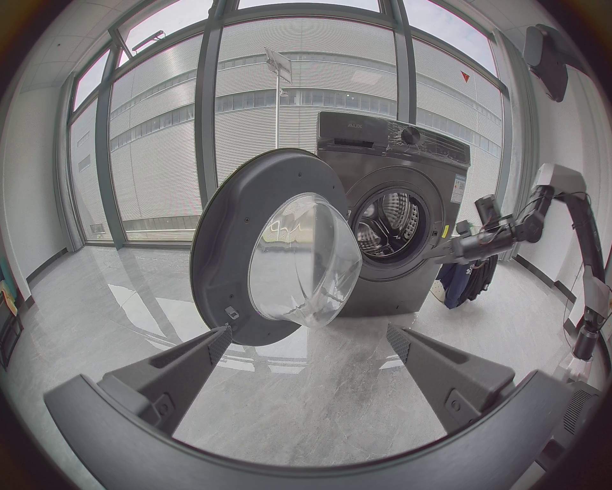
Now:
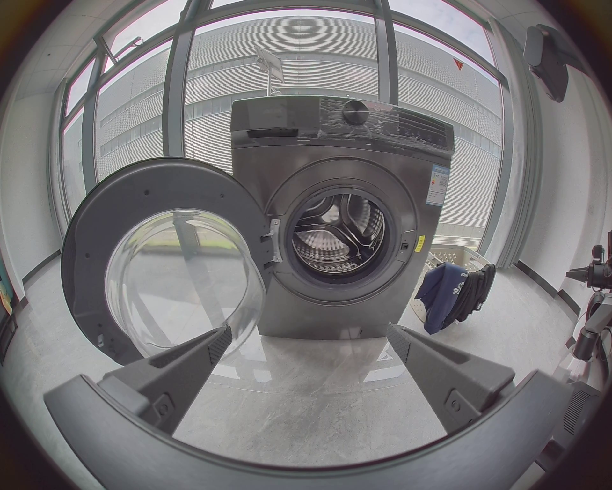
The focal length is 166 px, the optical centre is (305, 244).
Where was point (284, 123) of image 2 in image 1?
[364, 137]
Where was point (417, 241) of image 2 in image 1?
[443, 229]
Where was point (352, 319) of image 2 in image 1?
[392, 295]
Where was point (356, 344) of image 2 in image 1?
[393, 318]
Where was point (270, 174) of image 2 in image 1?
[348, 174]
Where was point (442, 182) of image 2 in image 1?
[461, 186]
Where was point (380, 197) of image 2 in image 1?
[421, 196]
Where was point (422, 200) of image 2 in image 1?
[448, 199]
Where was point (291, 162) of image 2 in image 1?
[365, 167]
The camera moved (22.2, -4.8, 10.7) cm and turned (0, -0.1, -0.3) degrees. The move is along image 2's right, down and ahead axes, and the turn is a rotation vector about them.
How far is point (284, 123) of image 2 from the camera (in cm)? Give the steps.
Match in image 1: (364, 137)
Lens distortion: too large to triangulate
Estimated depth: about 31.7 cm
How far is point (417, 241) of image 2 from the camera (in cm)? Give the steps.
Match in image 1: (443, 229)
Lens distortion: too large to triangulate
Estimated depth: about 44.0 cm
